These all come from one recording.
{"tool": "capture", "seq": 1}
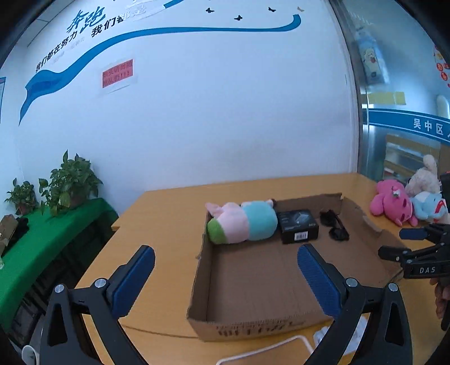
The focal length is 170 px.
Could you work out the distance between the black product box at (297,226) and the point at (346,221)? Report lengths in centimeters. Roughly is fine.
22 cm
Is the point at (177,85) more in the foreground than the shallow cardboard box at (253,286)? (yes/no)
no
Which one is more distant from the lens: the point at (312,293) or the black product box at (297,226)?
the black product box at (297,226)
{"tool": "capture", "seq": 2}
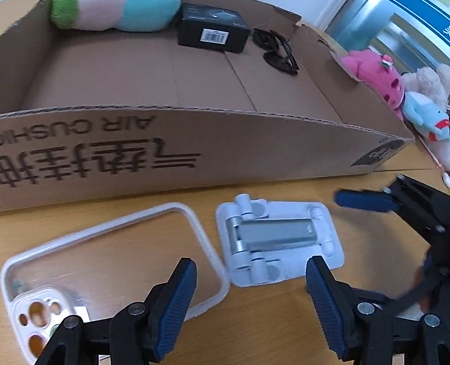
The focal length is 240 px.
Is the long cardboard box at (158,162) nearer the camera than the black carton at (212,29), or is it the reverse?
the long cardboard box
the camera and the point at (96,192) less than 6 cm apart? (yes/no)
no
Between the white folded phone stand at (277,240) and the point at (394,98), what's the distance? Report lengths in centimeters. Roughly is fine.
53 cm
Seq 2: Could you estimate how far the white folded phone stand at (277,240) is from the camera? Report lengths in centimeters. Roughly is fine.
16 cm
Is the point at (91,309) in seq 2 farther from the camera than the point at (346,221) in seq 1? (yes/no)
no
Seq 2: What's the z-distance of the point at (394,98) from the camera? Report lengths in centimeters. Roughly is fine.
45 cm
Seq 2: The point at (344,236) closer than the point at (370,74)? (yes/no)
yes
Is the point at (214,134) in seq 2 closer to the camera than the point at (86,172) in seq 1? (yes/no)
yes
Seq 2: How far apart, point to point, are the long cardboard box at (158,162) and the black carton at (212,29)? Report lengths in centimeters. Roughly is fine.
26 cm
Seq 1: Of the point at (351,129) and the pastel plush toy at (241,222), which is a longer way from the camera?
the point at (351,129)
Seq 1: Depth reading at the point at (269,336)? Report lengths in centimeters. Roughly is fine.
21 cm
